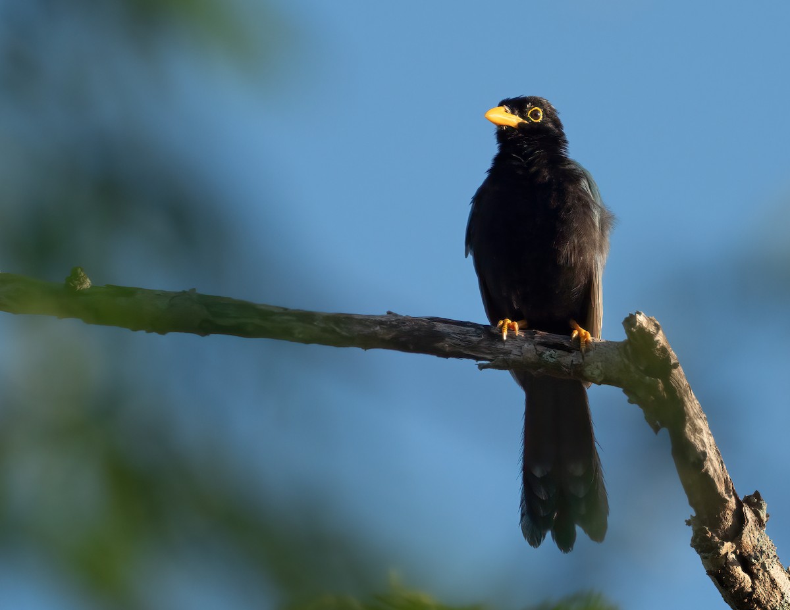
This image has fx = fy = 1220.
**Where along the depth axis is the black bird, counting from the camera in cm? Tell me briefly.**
78.5 centimeters or so.

